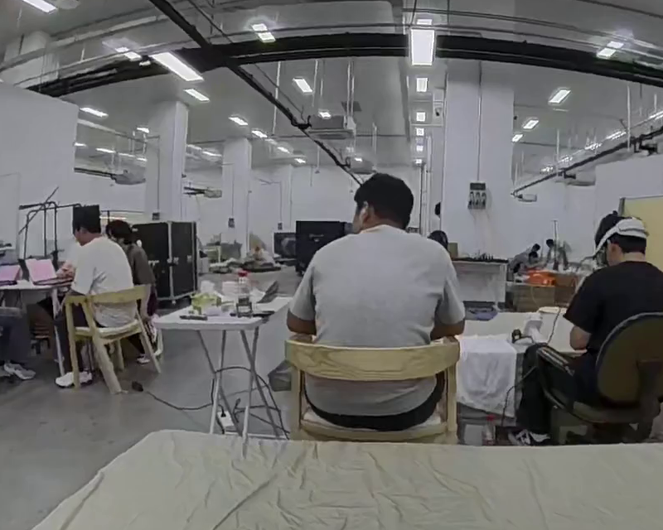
The estimated depth of the spot at x=230, y=454 from the camera is 1.11 meters.
The spot at x=116, y=112 has a depth from the camera of 7.58 meters.
The spot at x=298, y=347 appears at a camera distance of 1.37 meters.
